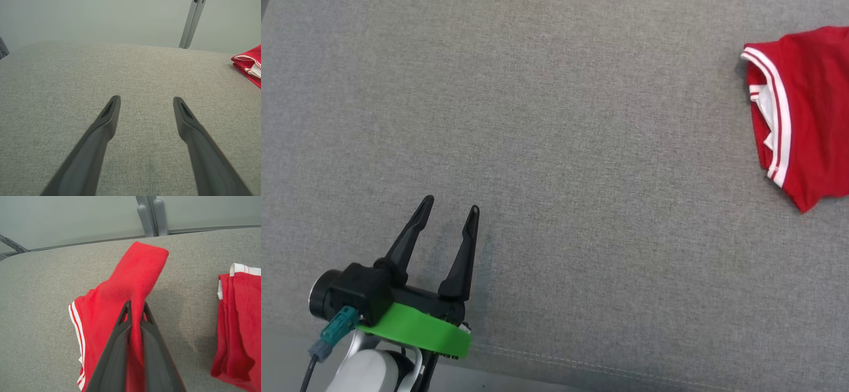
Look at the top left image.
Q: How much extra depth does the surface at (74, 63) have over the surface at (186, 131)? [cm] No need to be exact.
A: 22
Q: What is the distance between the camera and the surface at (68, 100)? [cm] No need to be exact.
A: 22
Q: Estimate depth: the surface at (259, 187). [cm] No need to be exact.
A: 14
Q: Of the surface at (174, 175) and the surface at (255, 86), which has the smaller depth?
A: surface at (174, 175)
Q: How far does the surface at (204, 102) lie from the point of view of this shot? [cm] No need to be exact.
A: 22
